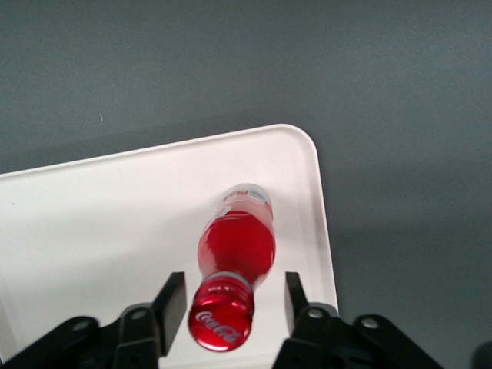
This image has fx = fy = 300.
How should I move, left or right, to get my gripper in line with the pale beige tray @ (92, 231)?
I'd say left.
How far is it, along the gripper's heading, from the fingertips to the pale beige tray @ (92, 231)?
Roughly 0.154 metres.
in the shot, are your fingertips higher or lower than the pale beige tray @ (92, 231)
The fingertips are lower in the shot.
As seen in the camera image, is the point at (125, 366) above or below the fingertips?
The point at (125, 366) appears below the fingertips in the camera image.
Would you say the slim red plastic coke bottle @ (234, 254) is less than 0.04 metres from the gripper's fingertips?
Yes
